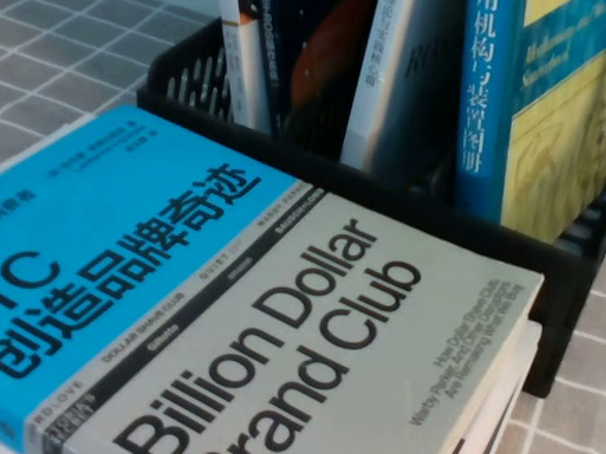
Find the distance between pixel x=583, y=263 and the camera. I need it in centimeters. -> It's roughly 36.7 cm from the lens.
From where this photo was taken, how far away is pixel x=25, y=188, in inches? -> Approximately 15.2 in.
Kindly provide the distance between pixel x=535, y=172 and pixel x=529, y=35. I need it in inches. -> Looks like 3.5 in.
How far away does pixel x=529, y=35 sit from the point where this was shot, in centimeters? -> About 38.1 cm from the camera.
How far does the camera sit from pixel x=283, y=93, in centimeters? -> 50.0 cm from the camera.
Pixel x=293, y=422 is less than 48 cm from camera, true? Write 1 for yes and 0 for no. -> 1
